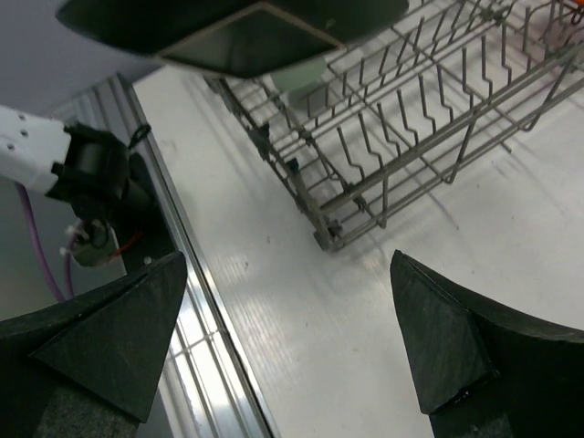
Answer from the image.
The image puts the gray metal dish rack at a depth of 48 centimeters.
